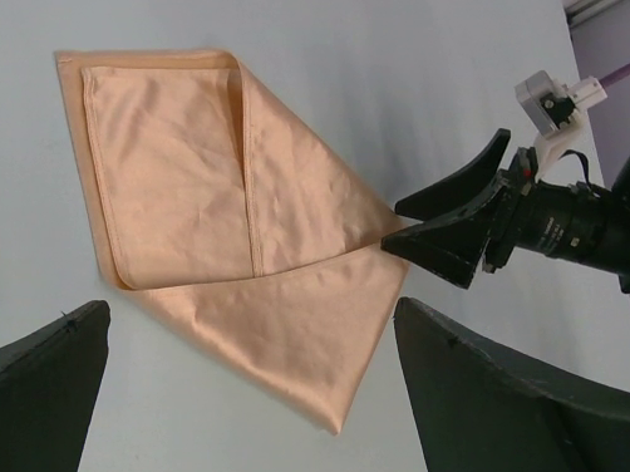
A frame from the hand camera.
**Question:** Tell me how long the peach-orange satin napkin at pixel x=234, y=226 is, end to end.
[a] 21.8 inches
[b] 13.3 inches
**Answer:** [b]

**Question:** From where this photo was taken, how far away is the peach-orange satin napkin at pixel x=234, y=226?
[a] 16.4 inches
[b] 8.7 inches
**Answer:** [a]

